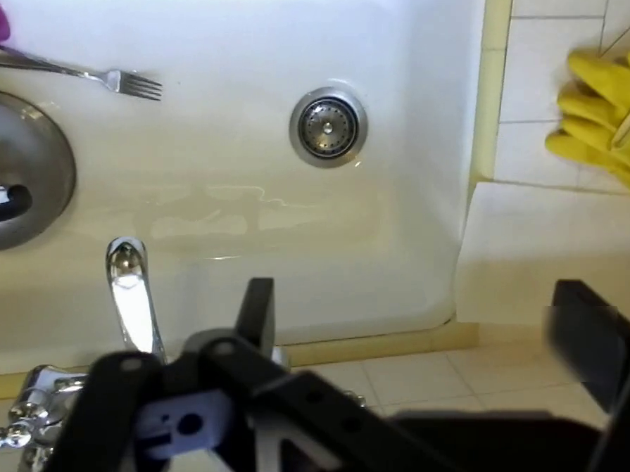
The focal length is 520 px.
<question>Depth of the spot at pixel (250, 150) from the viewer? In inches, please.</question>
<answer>28.3 inches</answer>
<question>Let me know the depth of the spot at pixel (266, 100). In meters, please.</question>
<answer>0.700 meters</answer>
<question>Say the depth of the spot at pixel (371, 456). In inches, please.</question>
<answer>2.9 inches</answer>
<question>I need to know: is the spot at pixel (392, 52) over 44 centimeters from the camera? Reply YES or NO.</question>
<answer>YES</answer>
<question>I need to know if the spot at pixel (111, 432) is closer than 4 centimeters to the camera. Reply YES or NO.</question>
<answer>NO</answer>
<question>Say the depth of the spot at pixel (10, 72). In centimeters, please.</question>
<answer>64.1 centimeters</answer>
